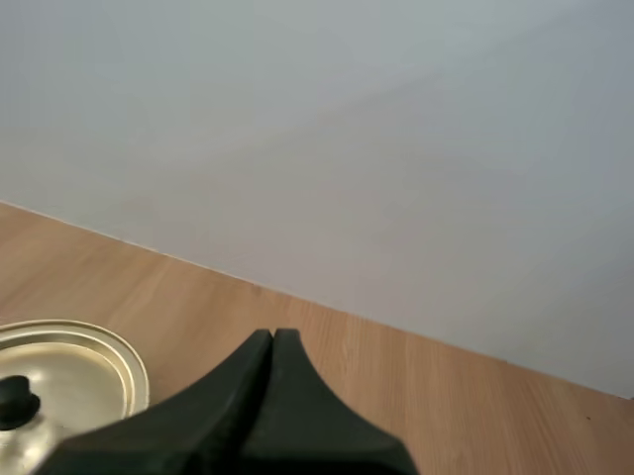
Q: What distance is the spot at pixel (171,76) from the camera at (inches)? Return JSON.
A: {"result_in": 15.8}
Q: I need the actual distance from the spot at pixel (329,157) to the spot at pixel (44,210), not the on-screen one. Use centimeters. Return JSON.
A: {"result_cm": 43.1}
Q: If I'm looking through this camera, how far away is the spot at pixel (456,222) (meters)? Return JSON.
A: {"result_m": 0.433}
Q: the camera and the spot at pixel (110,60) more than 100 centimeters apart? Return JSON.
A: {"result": false}
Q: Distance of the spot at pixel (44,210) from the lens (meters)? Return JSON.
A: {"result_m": 0.549}
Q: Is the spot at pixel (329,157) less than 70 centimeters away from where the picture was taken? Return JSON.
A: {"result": true}
